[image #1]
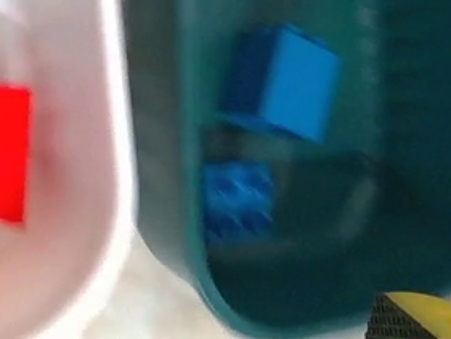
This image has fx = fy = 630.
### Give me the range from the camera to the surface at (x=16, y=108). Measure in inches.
7.9 inches

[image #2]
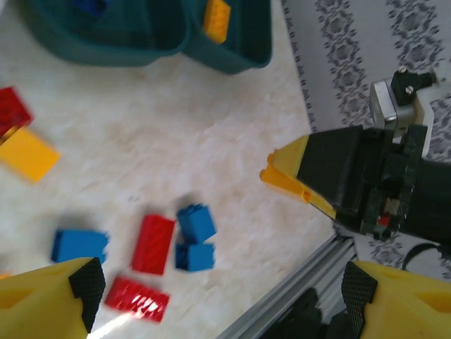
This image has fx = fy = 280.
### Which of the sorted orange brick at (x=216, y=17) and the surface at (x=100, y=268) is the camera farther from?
the sorted orange brick at (x=216, y=17)

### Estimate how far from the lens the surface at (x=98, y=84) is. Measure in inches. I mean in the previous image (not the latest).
7.5 inches

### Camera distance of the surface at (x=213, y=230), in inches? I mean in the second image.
13.9 inches

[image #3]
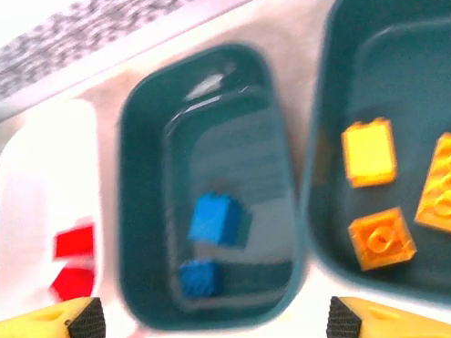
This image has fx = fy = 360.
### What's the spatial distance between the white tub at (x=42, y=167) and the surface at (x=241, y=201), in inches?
11.4 inches

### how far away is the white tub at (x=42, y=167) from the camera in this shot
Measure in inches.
18.5 inches

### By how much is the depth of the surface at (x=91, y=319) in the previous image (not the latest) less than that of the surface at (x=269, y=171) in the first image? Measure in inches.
7.6 inches

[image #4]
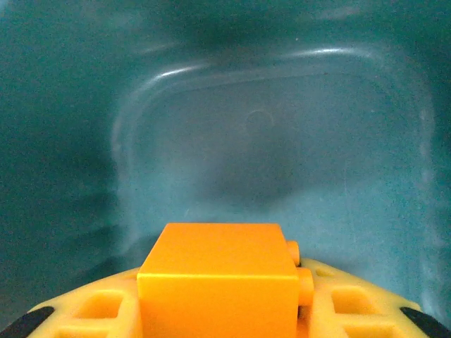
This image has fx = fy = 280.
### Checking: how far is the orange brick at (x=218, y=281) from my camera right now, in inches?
2.5 inches

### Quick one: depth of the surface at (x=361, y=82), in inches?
4.4 inches

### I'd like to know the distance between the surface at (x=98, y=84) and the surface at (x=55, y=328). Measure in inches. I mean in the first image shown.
2.9 inches

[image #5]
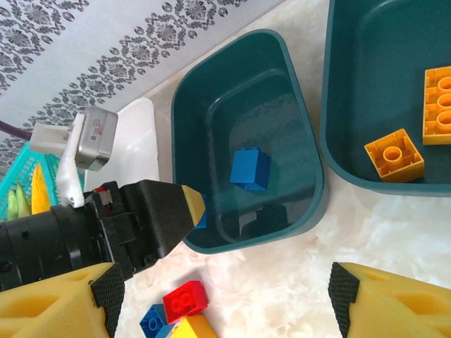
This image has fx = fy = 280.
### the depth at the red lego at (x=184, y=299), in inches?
12.6 inches

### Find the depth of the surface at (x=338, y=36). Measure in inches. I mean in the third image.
11.5 inches

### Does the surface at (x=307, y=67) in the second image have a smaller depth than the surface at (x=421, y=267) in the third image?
no

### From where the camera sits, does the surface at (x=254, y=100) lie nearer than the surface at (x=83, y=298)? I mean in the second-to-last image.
no

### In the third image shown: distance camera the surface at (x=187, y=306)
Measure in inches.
13.2 inches

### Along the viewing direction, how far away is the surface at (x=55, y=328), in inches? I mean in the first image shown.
7.3 inches

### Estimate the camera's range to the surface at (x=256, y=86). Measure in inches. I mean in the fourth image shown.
4.7 inches

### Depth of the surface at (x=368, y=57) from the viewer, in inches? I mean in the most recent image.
11.8 inches

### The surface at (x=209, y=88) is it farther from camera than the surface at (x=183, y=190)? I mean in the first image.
yes

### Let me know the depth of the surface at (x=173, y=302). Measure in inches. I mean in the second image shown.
13.3 inches

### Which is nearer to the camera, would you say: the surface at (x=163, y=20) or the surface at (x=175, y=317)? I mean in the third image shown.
the surface at (x=175, y=317)

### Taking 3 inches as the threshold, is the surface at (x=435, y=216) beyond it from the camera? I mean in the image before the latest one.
yes

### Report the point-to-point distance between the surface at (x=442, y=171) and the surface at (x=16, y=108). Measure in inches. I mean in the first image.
8.1 inches

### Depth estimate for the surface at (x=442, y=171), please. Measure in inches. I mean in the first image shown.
12.5 inches

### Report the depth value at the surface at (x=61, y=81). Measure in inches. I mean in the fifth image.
19.6 inches

